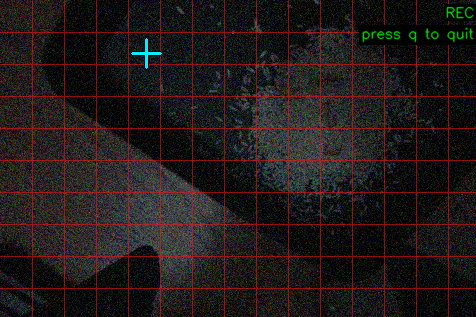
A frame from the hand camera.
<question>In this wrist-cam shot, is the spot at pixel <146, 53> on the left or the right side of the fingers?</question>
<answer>Left.</answer>
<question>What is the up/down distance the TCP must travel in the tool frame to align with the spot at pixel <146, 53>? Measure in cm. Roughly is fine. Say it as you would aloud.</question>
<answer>Five centimetres up.</answer>
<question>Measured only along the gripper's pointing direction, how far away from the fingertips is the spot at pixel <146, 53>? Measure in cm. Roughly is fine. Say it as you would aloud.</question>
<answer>Fifteen centimetres.</answer>
